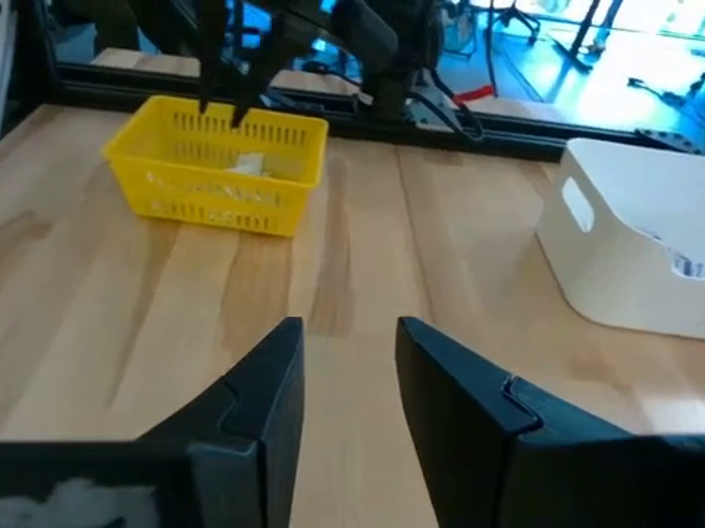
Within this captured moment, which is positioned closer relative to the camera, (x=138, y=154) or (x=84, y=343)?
(x=84, y=343)

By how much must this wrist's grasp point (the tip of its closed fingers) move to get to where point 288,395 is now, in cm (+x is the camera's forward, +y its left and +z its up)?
(-3.5, 1.2, -0.2)

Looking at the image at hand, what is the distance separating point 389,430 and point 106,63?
558 mm

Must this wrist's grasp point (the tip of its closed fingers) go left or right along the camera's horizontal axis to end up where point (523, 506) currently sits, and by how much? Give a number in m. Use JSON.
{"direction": "right", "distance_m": 0.018}

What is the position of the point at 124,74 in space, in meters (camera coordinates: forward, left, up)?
(0.507, 0.251, 0.209)

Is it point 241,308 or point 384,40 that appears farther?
point 384,40

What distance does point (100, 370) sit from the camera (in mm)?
253

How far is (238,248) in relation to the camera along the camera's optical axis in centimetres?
35.2

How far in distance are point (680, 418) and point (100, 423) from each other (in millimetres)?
331

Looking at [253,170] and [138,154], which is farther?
[253,170]

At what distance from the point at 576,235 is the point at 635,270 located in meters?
0.053

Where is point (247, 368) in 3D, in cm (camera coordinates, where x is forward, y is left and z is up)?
(7.7, 1.7, -1.7)

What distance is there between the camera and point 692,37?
12.938 ft

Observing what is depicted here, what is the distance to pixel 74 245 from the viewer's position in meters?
0.322

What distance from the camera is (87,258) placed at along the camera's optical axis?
0.316m

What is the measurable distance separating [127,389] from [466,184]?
1.185 ft

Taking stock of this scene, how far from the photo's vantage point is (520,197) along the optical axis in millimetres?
481

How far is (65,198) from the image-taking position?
0.361 m

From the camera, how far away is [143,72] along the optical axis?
0.519 metres

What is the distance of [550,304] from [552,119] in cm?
36.0

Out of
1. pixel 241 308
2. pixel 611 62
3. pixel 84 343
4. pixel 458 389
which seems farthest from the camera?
pixel 611 62

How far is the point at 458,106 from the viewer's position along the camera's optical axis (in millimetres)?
531

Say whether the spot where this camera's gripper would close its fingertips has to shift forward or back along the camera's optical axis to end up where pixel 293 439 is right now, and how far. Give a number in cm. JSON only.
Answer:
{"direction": "back", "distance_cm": 2.8}

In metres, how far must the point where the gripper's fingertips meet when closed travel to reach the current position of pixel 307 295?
0.219

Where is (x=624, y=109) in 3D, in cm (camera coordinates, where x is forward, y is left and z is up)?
(328.9, -179.9, 102.7)

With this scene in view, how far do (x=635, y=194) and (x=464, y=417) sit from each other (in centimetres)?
41.8

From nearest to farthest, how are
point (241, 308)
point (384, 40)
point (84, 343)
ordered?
1. point (84, 343)
2. point (241, 308)
3. point (384, 40)
